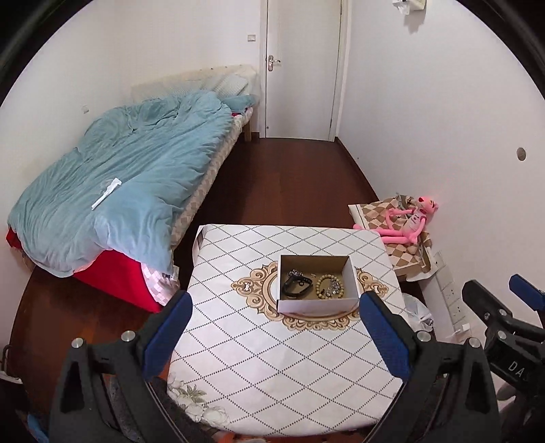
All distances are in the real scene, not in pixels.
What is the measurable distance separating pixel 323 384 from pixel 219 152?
1.138 m

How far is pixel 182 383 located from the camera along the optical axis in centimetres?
32.0

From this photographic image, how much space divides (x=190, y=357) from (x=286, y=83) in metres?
2.494

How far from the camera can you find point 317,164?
1.959 meters

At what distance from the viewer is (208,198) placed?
1.493 m

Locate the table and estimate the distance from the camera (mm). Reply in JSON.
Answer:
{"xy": [258, 361], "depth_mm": 375}

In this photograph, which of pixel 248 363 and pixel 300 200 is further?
pixel 300 200

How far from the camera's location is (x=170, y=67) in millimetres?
1641

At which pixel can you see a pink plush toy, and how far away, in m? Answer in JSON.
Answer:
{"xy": [408, 221], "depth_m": 0.892}

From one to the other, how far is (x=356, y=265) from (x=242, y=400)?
455 millimetres

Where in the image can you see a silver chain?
(293,273)

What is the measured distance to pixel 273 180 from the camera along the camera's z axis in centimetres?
169.6

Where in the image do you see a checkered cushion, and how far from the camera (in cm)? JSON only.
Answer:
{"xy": [402, 252], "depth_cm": 87.4}

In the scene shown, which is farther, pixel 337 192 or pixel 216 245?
pixel 337 192

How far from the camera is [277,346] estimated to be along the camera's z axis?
40.2 centimetres

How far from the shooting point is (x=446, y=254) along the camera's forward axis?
2.319 feet

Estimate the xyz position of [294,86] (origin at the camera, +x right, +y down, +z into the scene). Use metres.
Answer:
(0.227, -1.638, 1.930)

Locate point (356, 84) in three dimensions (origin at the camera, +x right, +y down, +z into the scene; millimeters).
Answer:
(810, -1450, 1568)

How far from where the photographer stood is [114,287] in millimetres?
621

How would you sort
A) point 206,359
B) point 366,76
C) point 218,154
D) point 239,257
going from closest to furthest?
point 206,359
point 239,257
point 218,154
point 366,76

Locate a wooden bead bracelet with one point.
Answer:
(323, 286)

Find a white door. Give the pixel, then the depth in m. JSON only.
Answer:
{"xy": [301, 68], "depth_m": 1.770}

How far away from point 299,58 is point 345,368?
8.369 ft
